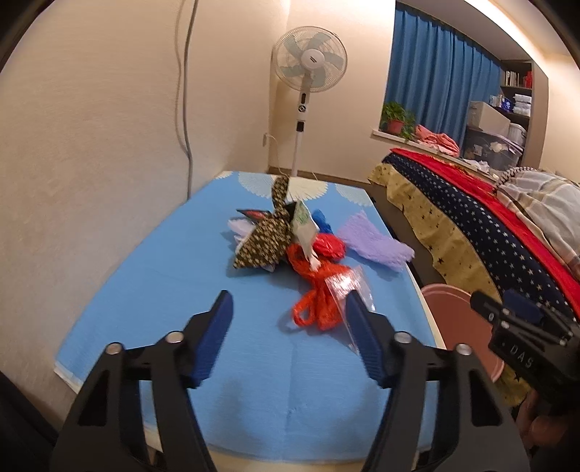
Weighing the surface at (384, 170) against the surface at (414, 136) for camera distance, the nearer is the surface at (384, 170).
From the viewpoint of this photo, the surface at (352, 114) is 55 inches away.
Going straight from the surface at (414, 136) to the desk at (152, 291) covers 84 inches.
The surface at (378, 131) has a depth from the camera of 57 inches.
The depth of the desk at (152, 291) is 10 inches.
Between the surface at (178, 212) and the surface at (339, 280), the greater distance from the camera belongs to the surface at (178, 212).
A straight line from the surface at (378, 131) to the surface at (178, 212) would be 61 inches long.
The surface at (352, 114) and the surface at (384, 170) are 23 inches apart.
